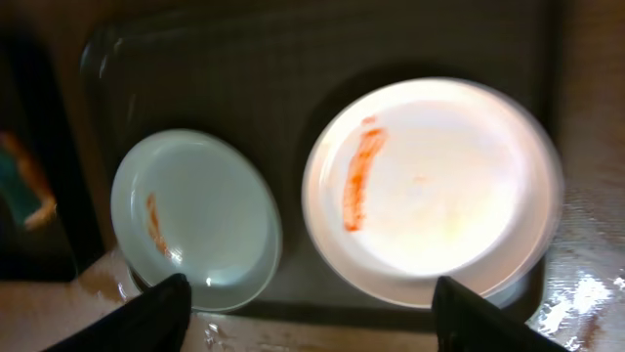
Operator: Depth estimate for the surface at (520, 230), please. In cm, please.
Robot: I'd say 25.6 cm.
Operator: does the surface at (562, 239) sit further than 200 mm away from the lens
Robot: Yes.
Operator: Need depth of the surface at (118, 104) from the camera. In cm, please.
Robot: It's roughly 33.0 cm from the lens.
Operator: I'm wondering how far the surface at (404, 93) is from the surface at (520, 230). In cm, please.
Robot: ~14.6 cm
